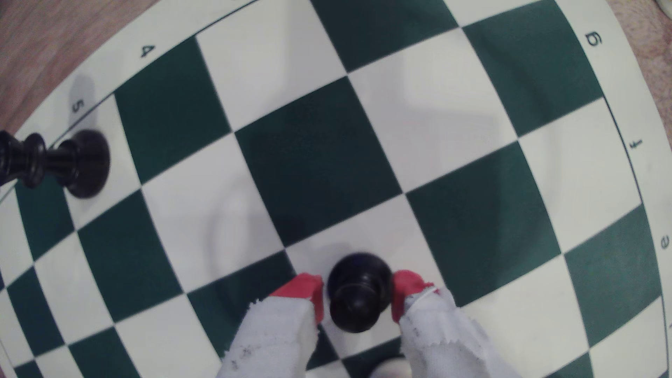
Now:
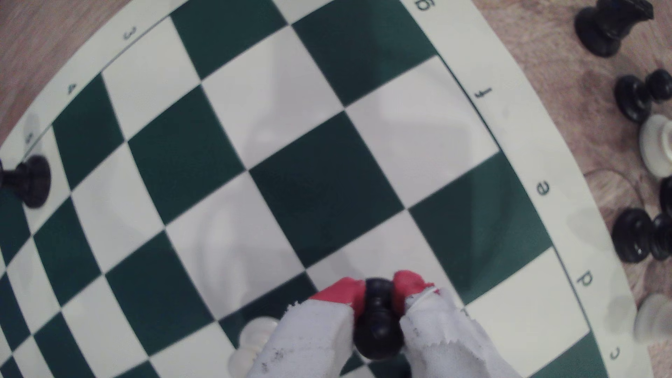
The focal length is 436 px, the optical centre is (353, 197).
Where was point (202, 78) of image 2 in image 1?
[348, 68]
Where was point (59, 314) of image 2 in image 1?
[110, 329]
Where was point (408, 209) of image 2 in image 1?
[564, 254]
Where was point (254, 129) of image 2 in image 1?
[416, 144]
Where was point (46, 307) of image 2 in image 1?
[90, 318]
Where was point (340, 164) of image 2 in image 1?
[508, 200]
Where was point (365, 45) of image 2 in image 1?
[540, 70]
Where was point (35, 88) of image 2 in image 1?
[89, 43]
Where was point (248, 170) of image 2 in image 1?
[404, 193]
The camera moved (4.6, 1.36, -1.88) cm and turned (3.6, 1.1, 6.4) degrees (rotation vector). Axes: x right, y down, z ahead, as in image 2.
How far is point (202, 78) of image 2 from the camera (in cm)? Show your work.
Same point in image 1: (348, 68)
Lens distortion: too large to triangulate
Estimated depth ~ 14.0 cm
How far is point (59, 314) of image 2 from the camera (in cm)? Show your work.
Same point in image 1: (110, 329)
Lens distortion: too large to triangulate
Estimated depth ~ 14.0 cm
